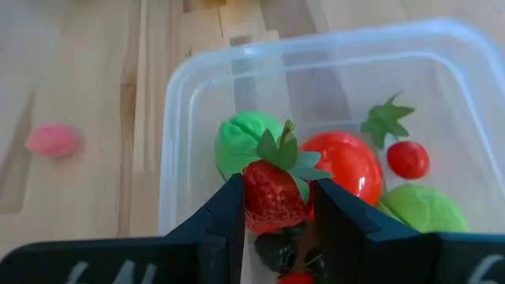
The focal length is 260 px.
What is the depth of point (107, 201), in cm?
19.8
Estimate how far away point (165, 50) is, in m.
0.236
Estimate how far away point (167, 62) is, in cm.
23.2
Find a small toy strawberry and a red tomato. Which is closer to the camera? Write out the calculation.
Small toy strawberry: pixel (276, 174), depth ~ 10.2 cm
Red tomato: pixel (407, 154), depth ~ 16.7 cm
Compare the depths: 10.2 < 16.7
Closer: small toy strawberry
